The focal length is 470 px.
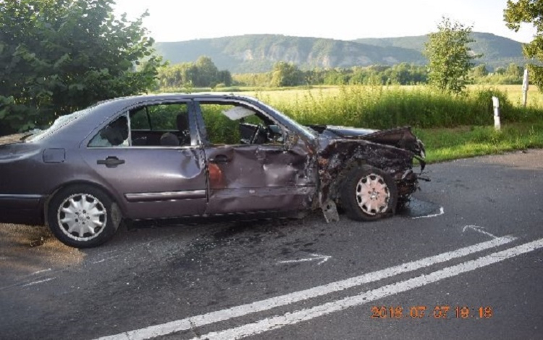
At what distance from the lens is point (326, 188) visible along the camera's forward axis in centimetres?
536

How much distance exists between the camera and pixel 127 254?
463 cm

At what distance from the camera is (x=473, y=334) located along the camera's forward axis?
9.71 ft

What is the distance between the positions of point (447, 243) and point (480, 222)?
2.90 feet

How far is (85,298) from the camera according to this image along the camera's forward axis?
3.66 metres

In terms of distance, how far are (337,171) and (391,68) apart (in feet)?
115

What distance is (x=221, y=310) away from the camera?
3369mm

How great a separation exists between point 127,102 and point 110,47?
13.6ft

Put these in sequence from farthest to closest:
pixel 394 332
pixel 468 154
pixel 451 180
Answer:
pixel 468 154, pixel 451 180, pixel 394 332

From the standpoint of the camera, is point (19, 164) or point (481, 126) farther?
point (481, 126)

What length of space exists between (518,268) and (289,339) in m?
2.24

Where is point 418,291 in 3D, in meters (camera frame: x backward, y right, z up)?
(-3.59, 1.12, -0.92)

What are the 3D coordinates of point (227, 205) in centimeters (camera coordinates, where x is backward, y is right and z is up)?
(-505, -47, -38)

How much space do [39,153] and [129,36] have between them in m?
4.87

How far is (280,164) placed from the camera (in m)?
5.21

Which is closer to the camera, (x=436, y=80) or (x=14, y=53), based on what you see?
(x=14, y=53)

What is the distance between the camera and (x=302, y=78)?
19.3 meters

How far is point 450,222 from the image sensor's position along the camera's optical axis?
5352 mm

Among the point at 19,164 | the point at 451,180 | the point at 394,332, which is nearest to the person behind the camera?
the point at 394,332

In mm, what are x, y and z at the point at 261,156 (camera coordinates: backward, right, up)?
(-5172, -115, 151)

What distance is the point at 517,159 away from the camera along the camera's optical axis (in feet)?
31.8

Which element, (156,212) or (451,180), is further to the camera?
(451,180)

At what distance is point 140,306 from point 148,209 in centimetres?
157
